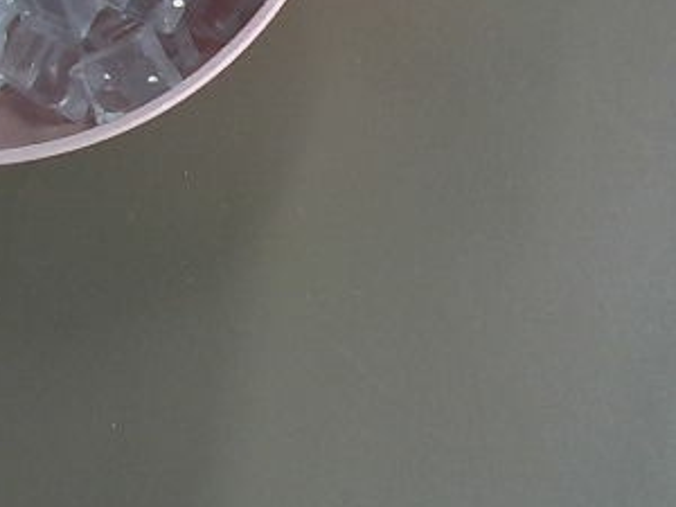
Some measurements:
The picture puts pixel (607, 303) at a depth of 0.35m.
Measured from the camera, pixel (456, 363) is 0.35m away.
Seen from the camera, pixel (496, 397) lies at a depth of 0.35m.
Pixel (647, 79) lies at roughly 0.35m from the camera.
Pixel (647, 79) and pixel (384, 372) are 0.14m apart.
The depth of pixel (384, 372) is 0.35m.
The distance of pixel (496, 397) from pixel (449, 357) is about 0.02m.
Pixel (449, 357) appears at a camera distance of 0.35m.
